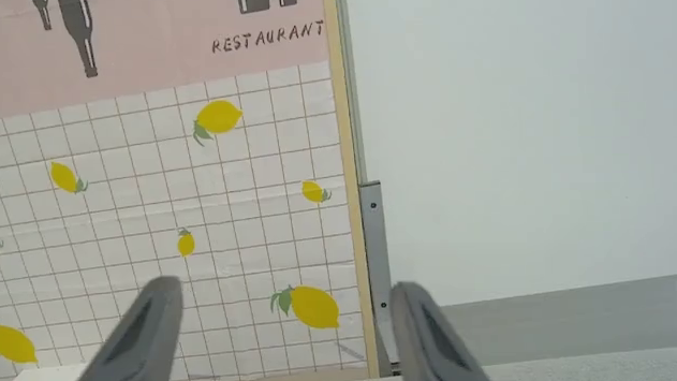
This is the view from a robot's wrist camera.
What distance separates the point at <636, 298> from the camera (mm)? 1147 mm
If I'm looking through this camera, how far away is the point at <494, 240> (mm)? 1092 mm
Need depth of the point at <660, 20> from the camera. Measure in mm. 1014 mm
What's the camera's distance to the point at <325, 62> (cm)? 82.5 cm
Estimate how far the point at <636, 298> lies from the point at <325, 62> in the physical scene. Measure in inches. 32.2 in
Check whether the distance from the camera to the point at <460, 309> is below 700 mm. no
